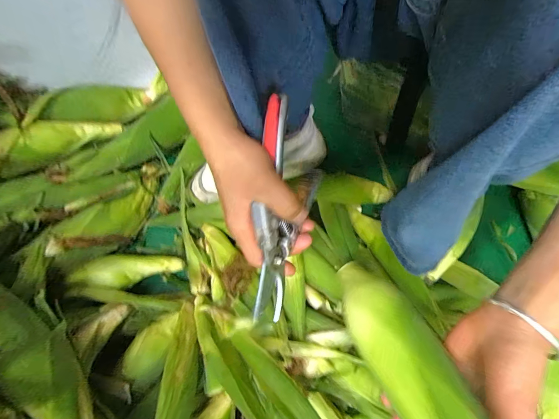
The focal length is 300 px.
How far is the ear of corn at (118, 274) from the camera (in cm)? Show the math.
Edges: (72, 271), (180, 271)
Physical size: about 17.3 cm
Size in pixels = 180 - 72 = 108 px
Depth = focal length * physical size / size in pixels = 300 * 17.3 / 108 = 48.1 cm
